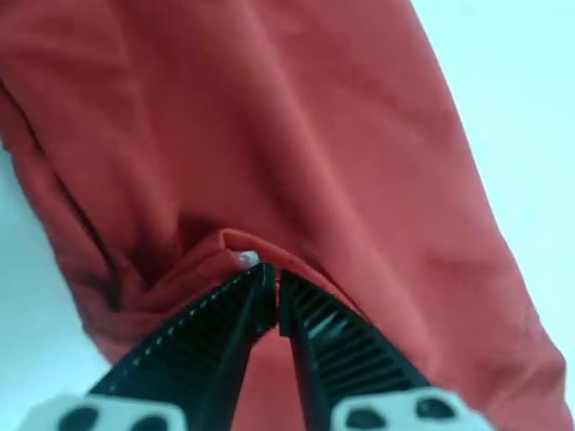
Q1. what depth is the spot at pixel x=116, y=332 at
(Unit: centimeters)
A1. 13.0

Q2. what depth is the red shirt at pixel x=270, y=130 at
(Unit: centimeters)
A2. 13.3

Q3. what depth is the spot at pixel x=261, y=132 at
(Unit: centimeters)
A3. 13.3

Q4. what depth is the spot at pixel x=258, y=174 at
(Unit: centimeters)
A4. 13.6

